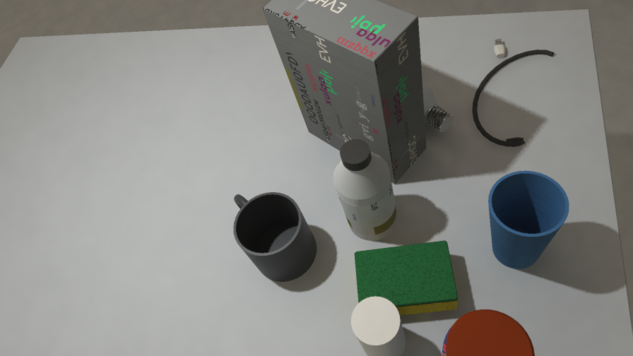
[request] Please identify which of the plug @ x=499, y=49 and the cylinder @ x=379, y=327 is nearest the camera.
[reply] The cylinder.
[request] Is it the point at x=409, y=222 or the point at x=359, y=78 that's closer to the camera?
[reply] The point at x=359, y=78.
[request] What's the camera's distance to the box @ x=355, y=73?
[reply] 50.1 cm.
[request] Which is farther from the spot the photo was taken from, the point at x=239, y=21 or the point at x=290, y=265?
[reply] The point at x=239, y=21.
